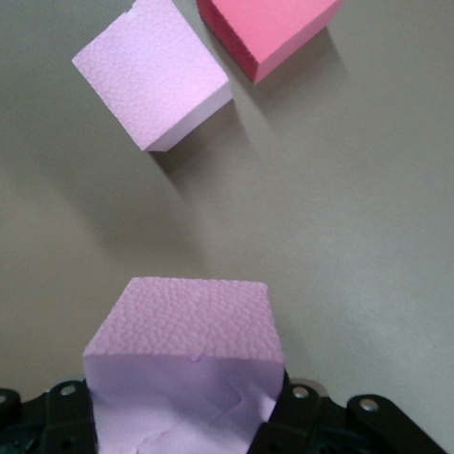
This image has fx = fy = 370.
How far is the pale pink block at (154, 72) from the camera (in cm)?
19.3
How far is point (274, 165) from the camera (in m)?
0.257
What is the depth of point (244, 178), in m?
0.260
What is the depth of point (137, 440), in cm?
12.0
